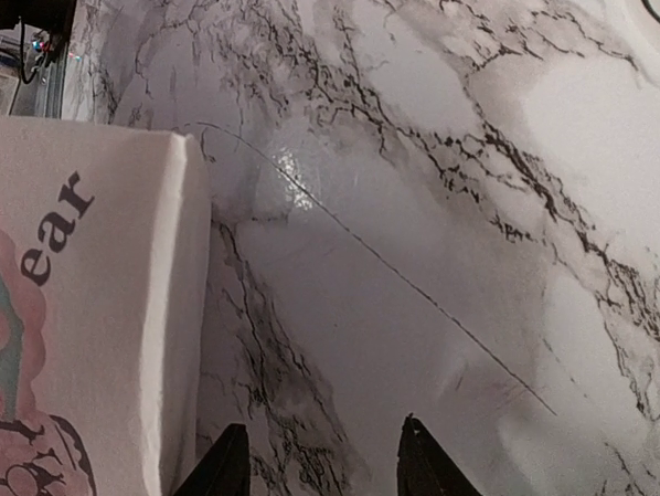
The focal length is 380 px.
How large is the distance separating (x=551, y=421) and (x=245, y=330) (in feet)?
0.372

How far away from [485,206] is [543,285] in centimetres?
2.8

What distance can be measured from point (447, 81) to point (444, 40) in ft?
0.052

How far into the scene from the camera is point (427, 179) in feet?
0.363

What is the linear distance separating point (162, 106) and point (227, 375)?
0.150 m

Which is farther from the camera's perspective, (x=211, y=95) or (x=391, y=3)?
(x=211, y=95)

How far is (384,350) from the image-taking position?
114 millimetres

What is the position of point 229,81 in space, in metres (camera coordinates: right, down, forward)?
(-0.047, -0.078, 0.163)

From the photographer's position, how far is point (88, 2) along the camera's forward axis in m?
0.335

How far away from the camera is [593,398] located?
0.263 ft

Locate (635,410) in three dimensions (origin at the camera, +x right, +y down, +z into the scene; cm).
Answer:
(8.2, 4.3, 7.3)

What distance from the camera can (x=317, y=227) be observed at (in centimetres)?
13.1

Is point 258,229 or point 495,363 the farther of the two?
point 258,229

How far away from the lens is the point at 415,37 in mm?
115

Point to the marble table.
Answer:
(450, 207)

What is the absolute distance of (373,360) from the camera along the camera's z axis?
116 mm

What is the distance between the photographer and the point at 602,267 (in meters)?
0.082

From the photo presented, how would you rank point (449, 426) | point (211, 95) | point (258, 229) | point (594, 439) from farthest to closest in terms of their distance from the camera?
point (211, 95) → point (258, 229) → point (449, 426) → point (594, 439)
